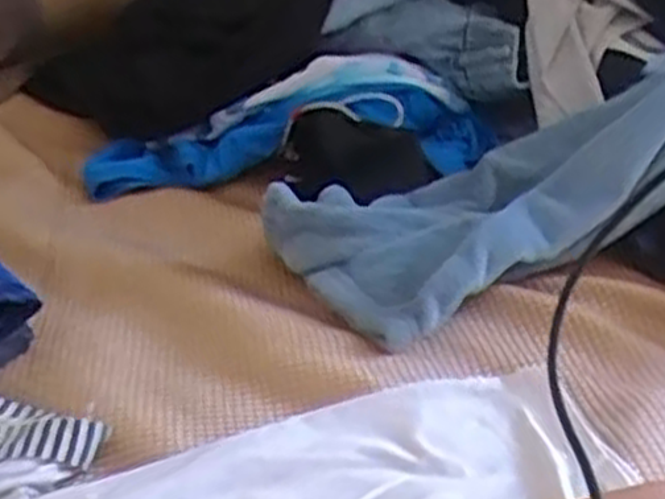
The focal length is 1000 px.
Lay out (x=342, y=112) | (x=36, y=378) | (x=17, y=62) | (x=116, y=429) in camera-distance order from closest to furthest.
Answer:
(x=116, y=429) → (x=36, y=378) → (x=342, y=112) → (x=17, y=62)

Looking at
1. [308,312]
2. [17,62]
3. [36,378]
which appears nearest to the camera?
[36,378]

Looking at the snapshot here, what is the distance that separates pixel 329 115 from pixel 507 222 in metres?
0.239

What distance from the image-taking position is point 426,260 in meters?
0.792

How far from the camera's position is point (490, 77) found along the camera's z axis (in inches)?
37.80

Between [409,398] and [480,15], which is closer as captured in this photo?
[409,398]

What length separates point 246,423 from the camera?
658 millimetres

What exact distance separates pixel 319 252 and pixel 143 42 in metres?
0.424

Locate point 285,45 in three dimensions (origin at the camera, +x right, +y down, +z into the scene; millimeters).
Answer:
(-47, -205, 1017)

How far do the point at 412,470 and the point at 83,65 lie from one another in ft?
2.252

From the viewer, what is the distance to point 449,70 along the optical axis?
3.181ft

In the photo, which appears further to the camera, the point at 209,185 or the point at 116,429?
the point at 209,185

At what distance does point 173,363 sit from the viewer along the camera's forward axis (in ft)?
2.388

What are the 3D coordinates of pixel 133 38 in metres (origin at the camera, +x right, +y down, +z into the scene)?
(-0.217, -0.229, 1.096)

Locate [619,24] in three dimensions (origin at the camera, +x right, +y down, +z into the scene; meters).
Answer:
(0.268, -0.210, 0.952)

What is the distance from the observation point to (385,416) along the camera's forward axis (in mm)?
656

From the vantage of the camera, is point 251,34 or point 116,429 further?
point 251,34

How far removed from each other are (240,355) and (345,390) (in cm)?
9.0

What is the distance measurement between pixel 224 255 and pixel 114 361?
168 millimetres

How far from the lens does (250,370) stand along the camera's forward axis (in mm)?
719

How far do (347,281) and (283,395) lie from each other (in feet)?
0.426

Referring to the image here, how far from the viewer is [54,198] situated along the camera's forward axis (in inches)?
38.21

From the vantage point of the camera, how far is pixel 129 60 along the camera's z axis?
1.091m
